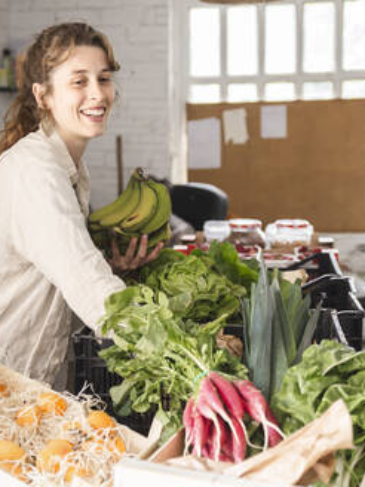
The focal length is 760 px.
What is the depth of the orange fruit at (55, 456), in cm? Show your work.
Edges: (64, 439), (41, 471)
Physical size ≈ 6.3 cm
Apparent size = √((64 − 41)² + (471 − 439)²) = 39 px
Distance from the camera = focal length × physical size / apparent size = 760 × 6.3 / 39 = 122.8 cm
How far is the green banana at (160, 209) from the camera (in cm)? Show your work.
Edges: (153, 176), (155, 235)
Physical size ≈ 15.6 cm
Apparent size = √((155 − 153)² + (235 − 176)²) = 59 px
Distance from the camera = focal length × physical size / apparent size = 760 × 15.6 / 59 = 200.9 cm
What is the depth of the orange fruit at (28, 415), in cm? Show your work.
Edges: (16, 415), (41, 415)
Physical size ≈ 4.4 cm
Apparent size = 41 − 16 = 25 px
Distance from the camera = focal length × physical size / apparent size = 760 × 4.4 / 25 = 133.8 cm
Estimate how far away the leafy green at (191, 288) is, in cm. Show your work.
Edges: (140, 277), (255, 277)
Physical size ≈ 26.3 cm
Apparent size = 255 − 140 = 115 px
Distance from the camera = focal length × physical size / apparent size = 760 × 26.3 / 115 = 173.8 cm
